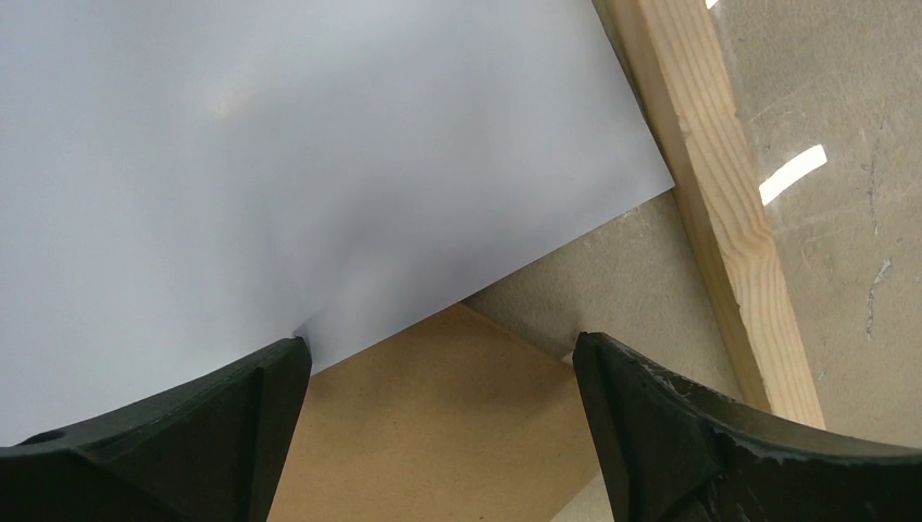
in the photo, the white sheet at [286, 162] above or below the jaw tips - above
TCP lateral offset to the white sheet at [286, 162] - 4.4 cm to the left
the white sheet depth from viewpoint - 13.2 cm
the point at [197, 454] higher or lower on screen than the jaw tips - lower
